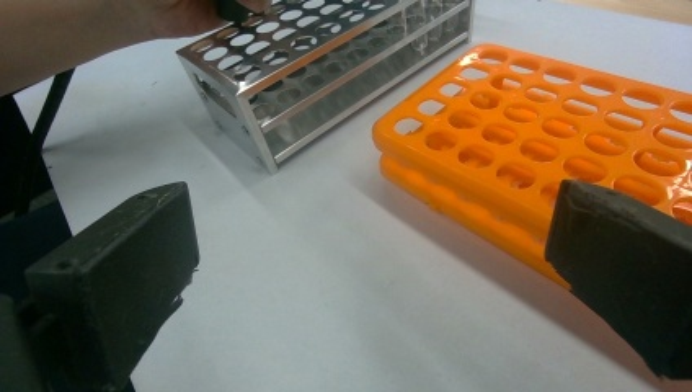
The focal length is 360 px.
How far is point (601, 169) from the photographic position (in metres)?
0.167

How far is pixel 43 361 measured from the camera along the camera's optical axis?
0.052m

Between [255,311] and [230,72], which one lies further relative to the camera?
[230,72]

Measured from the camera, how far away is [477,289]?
18.8 cm

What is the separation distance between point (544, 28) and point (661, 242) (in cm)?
36.3

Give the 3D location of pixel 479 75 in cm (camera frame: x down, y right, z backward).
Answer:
(-8.5, 9.5, -25.1)

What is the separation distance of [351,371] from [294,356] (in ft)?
0.100

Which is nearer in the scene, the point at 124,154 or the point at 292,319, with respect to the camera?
the point at 292,319

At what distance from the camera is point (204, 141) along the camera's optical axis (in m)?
0.314

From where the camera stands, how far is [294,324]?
19.2 cm

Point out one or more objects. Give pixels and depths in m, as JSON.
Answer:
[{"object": "orange rack", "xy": [557, 138], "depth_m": 0.184}, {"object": "metal rack", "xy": [327, 74], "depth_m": 0.268}]

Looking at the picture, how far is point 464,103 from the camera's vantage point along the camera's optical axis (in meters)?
0.215

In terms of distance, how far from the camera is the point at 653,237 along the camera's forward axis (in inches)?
2.46

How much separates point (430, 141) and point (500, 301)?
0.308ft

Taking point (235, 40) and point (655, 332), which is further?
point (235, 40)

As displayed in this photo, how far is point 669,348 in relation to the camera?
0.061 metres

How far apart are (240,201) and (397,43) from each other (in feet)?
0.584

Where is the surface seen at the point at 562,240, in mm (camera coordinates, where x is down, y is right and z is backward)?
(11, 50, -82)
